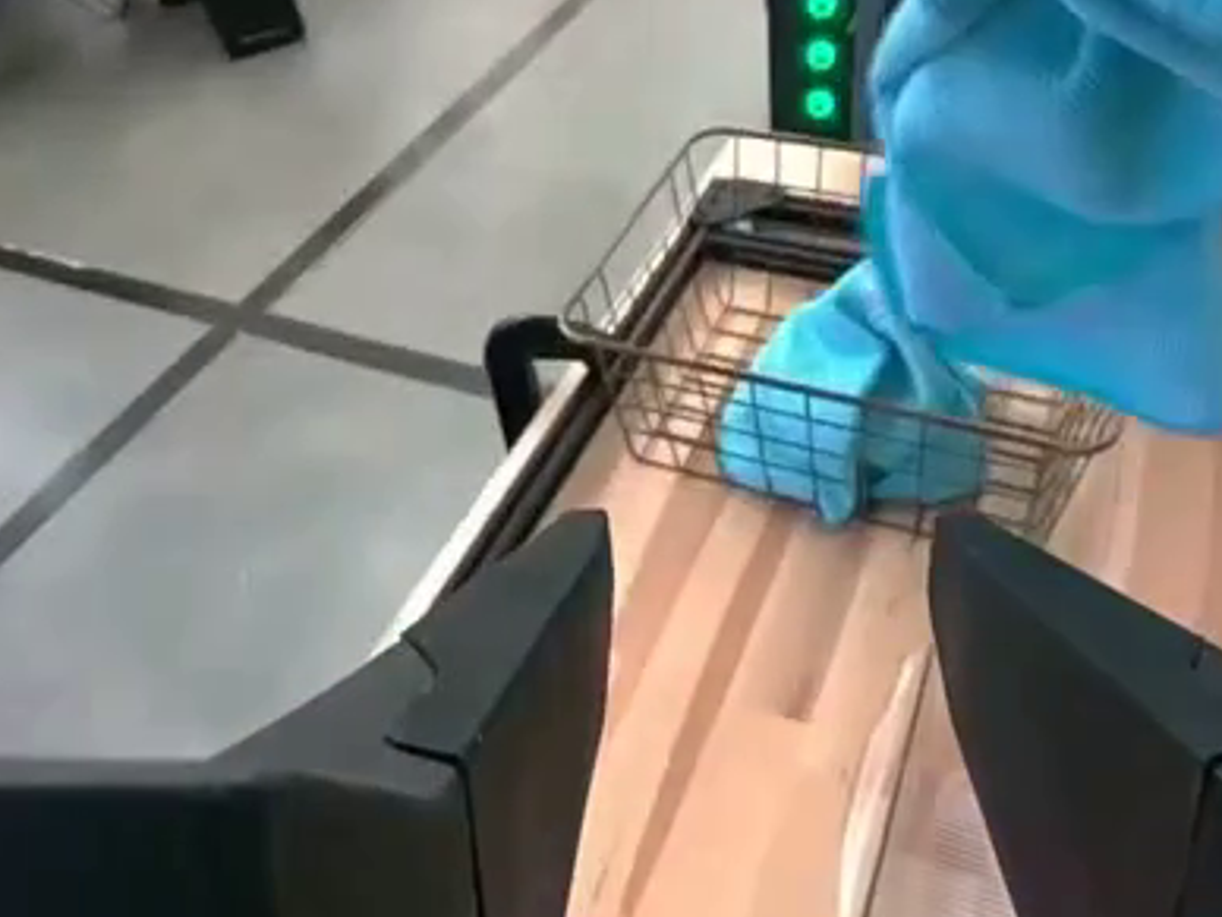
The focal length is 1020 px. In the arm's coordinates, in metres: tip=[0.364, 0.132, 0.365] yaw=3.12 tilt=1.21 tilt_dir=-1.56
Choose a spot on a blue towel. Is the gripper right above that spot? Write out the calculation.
Blue towel: pixel (851, 420)
Spot straight below the gripper: below the picture
Gap right in the picture ≈ 0.047 m
Gap up in the picture ≈ 0.327 m
Picture right, in the arm's axes = (cos(yaw), sin(yaw)) = (cos(3.12), sin(3.12)) = (-1.000, 0.022)
Picture up, in the arm's axes = (-sin(yaw), cos(yaw)) = (-0.022, -1.000)
Move = gap right × picture right + gap up × picture up = 0.047 × (-1.000, 0.022) + 0.327 × (-0.022, -1.000) = (-0.054, -0.326) m
New position = tip + move = (0.364, 0.132) + (-0.054, -0.326) = (0.310, -0.194) m
Length of the move = √((-0.054)² + (-0.326)²) = 0.330 m
Lined up (within 0.02 m)? 0.330 ≥ 0.02, so no
